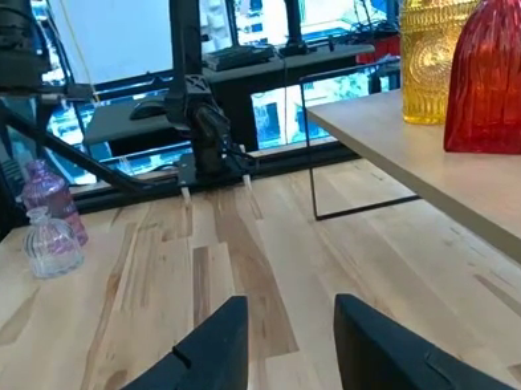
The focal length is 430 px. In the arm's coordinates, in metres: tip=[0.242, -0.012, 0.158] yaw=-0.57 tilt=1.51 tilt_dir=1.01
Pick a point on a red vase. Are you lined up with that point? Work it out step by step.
Red vase: pixel (496, 124)
Spot straight below the gripper: below the image
Gap right in the image: about 0.138 m
Gap up in the image: about 0.174 m
Image right, in the arm's axes = (cos(yaw), sin(yaw)) = (cos(-0.57), sin(-0.57)) = (0.842, -0.540)
Image up, in the arm's axes = (-sin(yaw), cos(yaw)) = (0.540, 0.842)
Move = gap right * image right + gap up * image up = 0.138 * (0.842, -0.540) + 0.174 * (0.540, 0.842) = (0.210, 0.072) m
Target = tip + move = (0.242, -0.012) + (0.210, 0.072) = (0.452, 0.060) m
Length of the move = sqrt(0.210^2 + 0.072^2) = 0.222 m
Lined up (within 0.02 m)? 0.222 >= 0.02, so no
